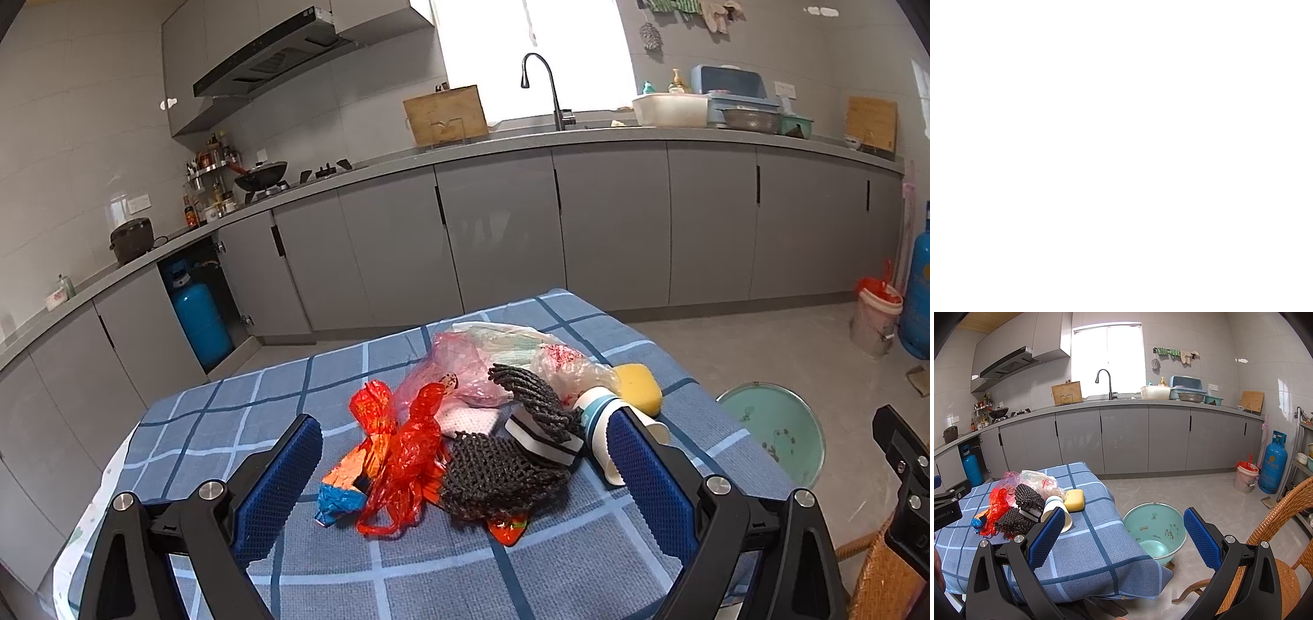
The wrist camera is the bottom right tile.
viewer distance to the red bag @ (1244, 464) ... 109 centimetres
3D dist pixel (1064, 405) to the red bag @ (1244, 464) ... 199 centimetres
nearer the camera, the sink counter @ (1124, 402) or the green basin @ (1154, 533) ... the green basin
